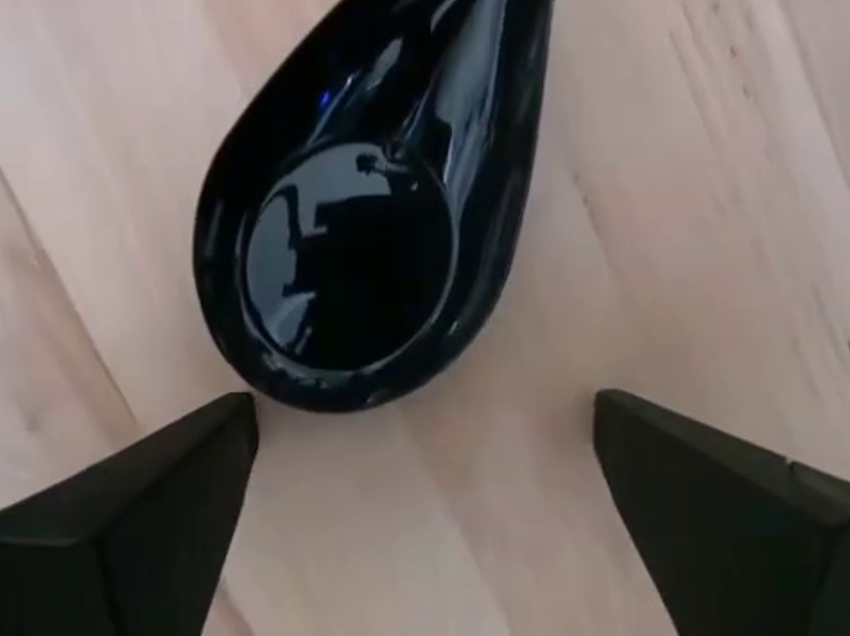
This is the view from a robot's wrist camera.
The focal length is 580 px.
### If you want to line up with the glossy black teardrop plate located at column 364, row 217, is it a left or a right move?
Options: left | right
left

